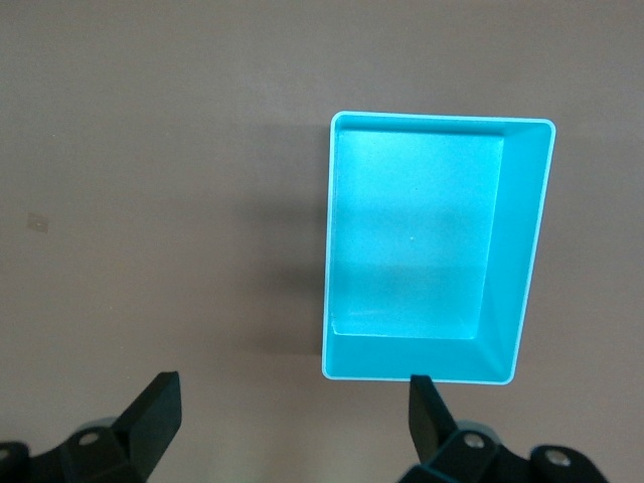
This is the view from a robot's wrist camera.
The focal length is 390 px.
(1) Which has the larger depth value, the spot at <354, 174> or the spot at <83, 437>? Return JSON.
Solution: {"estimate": "spot at <354, 174>"}
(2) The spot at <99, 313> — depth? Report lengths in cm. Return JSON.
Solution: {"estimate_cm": 57.1}
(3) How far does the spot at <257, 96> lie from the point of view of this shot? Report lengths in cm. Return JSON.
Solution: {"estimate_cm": 50.3}
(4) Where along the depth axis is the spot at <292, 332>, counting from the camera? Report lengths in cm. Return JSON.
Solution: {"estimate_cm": 57.4}
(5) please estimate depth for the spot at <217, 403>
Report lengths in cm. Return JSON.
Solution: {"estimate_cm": 60.1}
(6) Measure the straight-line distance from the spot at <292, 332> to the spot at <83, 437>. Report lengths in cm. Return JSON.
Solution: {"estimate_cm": 47.5}
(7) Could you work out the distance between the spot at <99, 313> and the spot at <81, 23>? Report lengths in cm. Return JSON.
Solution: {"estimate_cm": 39.1}
